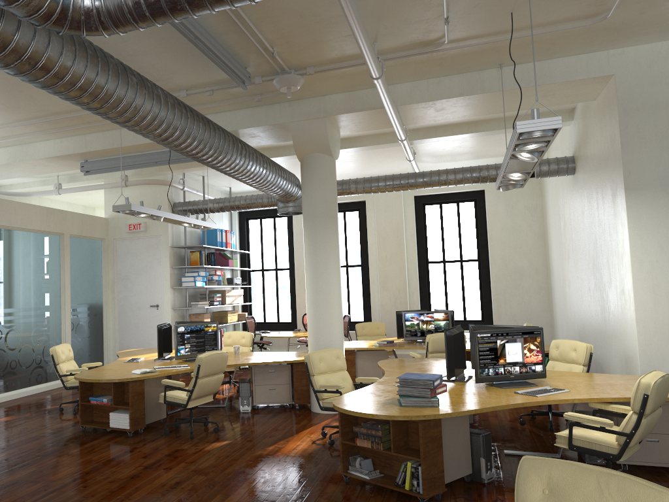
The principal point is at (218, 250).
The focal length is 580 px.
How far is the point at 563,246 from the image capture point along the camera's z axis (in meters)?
10.8

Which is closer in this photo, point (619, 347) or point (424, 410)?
point (424, 410)

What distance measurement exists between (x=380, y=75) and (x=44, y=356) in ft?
26.2

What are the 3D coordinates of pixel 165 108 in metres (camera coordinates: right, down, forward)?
(-0.51, -1.38, 5.59)

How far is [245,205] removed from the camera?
479 inches

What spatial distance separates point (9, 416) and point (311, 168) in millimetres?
5801

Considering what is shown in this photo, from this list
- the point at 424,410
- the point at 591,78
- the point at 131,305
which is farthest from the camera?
the point at 131,305

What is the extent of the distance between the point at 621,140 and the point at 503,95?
1.39 meters

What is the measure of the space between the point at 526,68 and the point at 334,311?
12.9 ft

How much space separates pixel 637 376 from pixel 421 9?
4.35 meters

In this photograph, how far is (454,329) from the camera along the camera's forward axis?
20.4 feet

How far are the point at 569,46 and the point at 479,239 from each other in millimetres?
7679

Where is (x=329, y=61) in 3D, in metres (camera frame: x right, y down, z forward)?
(1.31, -2.25, 6.87)

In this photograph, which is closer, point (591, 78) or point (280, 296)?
point (591, 78)

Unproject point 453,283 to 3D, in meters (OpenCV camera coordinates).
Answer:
(8.46, 1.16, 20.85)

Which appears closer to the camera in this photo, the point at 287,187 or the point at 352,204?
the point at 287,187

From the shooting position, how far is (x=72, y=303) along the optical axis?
1195cm

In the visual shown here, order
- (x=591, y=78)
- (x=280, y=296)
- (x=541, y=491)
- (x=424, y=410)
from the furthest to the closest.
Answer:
(x=280, y=296), (x=591, y=78), (x=424, y=410), (x=541, y=491)

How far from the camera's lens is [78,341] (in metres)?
12.0

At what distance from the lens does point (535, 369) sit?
5776 mm

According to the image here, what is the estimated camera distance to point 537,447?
20.2 ft

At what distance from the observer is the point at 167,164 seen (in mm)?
9576

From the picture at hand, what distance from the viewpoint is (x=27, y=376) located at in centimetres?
1058
